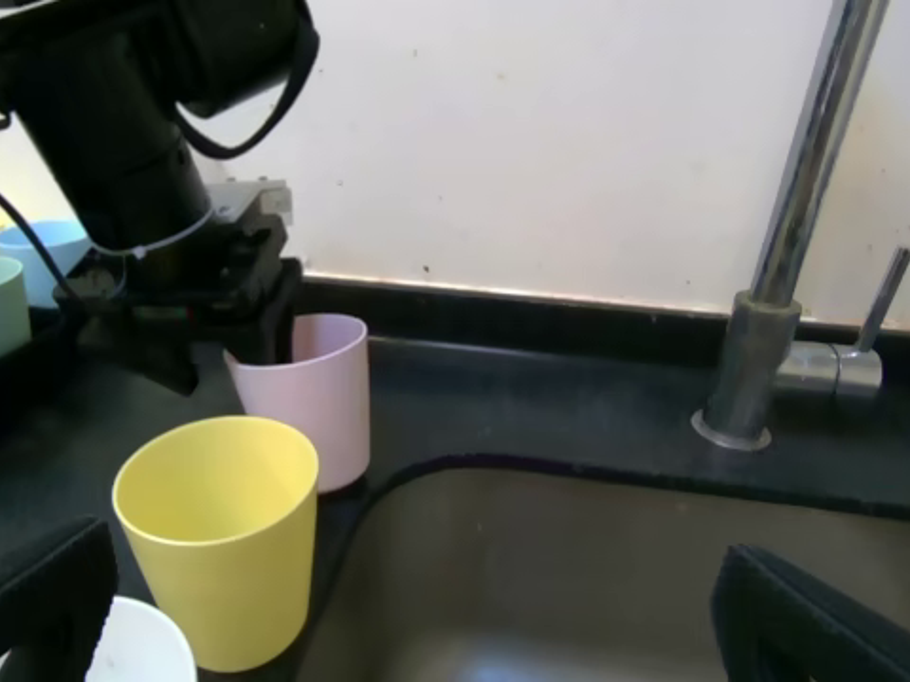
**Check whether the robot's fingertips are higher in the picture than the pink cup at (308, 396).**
No.

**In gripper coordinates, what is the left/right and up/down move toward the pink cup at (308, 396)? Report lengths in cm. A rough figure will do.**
It's 6 cm left and 9 cm down in the gripper's frame.

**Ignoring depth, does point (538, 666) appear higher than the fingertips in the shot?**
No.

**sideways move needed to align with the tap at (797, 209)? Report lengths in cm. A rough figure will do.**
21 cm right.

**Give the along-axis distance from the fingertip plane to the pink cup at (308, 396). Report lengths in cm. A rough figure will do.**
Still 18 cm.

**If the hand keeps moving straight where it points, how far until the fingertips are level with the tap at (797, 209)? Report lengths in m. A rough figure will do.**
0.27 m or so.

